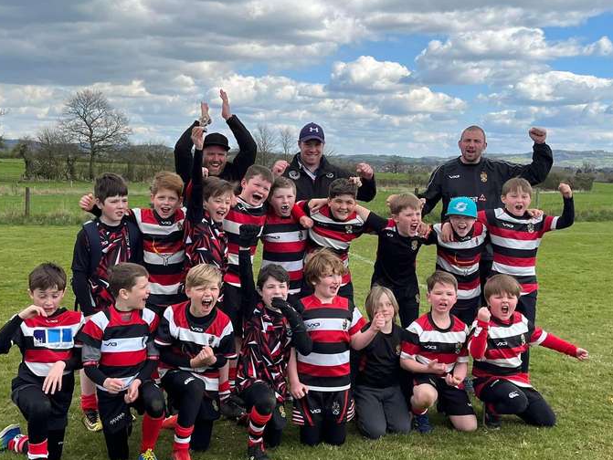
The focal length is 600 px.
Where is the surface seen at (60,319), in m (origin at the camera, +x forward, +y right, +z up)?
(4.31, -1.76, -0.64)

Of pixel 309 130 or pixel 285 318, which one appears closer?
pixel 285 318

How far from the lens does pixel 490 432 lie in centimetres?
510

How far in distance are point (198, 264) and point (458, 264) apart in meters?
2.50

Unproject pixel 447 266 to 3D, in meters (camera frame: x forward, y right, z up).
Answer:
(5.93, 1.38, -0.36)

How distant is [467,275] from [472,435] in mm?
1513

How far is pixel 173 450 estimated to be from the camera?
4.67m

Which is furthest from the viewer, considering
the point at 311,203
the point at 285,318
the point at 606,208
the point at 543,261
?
the point at 606,208

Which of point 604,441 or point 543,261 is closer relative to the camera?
point 604,441

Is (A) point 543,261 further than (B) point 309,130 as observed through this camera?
Yes

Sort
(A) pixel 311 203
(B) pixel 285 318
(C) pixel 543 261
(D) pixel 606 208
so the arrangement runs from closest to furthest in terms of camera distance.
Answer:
(B) pixel 285 318 < (A) pixel 311 203 < (C) pixel 543 261 < (D) pixel 606 208

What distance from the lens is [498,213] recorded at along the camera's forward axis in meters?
5.88

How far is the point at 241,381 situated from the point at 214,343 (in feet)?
1.52

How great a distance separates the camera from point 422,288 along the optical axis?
481 inches

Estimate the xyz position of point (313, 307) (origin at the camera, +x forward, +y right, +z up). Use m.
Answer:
(5.05, 0.06, -0.64)

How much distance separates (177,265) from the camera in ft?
16.9

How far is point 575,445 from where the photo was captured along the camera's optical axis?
482 cm

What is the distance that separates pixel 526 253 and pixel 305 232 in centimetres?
213

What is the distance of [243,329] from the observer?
5298 mm

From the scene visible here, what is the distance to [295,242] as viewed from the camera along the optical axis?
5673 mm

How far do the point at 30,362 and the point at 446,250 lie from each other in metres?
3.74

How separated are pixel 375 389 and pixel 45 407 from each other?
2708 millimetres

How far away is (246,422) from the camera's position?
522 centimetres
